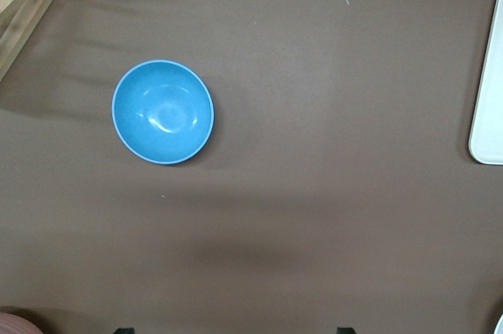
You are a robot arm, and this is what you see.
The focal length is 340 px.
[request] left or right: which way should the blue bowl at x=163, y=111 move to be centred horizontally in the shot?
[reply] right
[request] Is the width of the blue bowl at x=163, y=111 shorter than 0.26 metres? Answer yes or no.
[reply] Yes.
